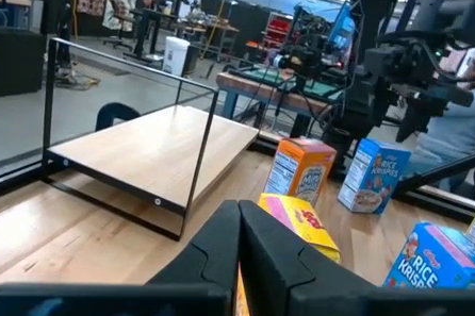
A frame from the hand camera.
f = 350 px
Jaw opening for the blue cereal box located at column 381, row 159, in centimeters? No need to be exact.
8 centimeters

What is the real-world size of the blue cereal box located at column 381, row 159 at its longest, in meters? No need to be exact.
0.12 meters

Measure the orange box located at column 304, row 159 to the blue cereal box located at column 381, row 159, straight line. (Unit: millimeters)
197 millimeters

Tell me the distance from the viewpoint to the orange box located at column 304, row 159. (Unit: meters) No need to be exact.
0.44 meters

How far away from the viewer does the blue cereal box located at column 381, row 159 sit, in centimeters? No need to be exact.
55 centimeters

